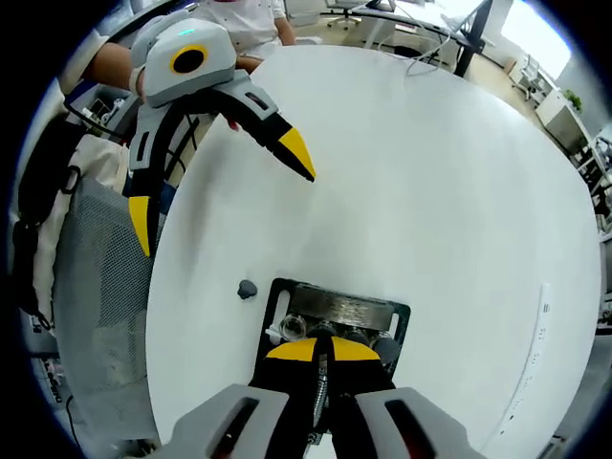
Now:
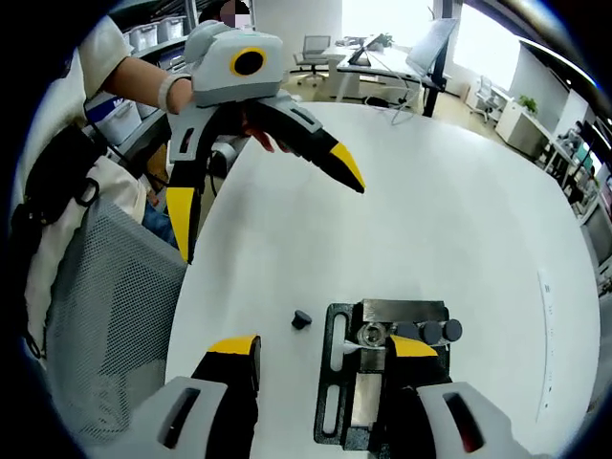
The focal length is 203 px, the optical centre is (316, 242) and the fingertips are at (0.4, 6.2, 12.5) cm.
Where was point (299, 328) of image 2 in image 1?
[244, 298]
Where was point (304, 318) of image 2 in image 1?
[248, 290]
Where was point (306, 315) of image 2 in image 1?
[253, 286]
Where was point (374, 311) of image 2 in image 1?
[299, 303]
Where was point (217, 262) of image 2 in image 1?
[187, 228]
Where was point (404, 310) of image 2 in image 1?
[341, 307]
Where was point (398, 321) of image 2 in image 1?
[329, 319]
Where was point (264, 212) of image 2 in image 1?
[233, 176]
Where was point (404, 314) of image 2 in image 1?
[339, 311]
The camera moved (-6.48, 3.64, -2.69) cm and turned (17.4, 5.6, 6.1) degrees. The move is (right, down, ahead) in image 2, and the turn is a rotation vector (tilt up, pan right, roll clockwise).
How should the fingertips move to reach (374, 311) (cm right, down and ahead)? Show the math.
Match in image 1: (299, 303)
Lens distortion: small
Corrected for the turn = (299, 303) rotated by (-17.4, -5.6, -6.1) degrees = (286, 384)
Parallax in x = 286 - 374 = -88 px
Pixels from centre = 286 - 316 = -30 px
Depth = (focal length * move right - pixels from centre * move ahead) / parallax = (203 * (-6.48) - (-30) * (-2.69)) / (-88) = (-1315.44 - 80.7) / (-88) = -1396.14 / (-88) = 15.9 cm
Right of the camera: about 4.9 cm
Down from the camera: about 5.8 cm
Offset = (right, down, depth) - fingertips = (4.9, 5.8, 15.9) - (0.4, 6.2, 12.5) = (4.5, -0.4, 3.4) cm
Would the fingertips close on that exact spot? no
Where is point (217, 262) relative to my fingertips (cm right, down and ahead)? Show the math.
Match in image 1: (187, 228)
Lens distortion: too large to triangulate
Depth: about 23.1 cm
Right of the camera: about -12.3 cm
Down from the camera: about 2.5 cm
Offset = (right, down, depth) - fingertips = (-12.3, 2.5, 23.1) - (0.4, 6.2, 12.5) = (-12.7, -3.7, 10.6) cm
Would the fingertips close on that exact spot? no
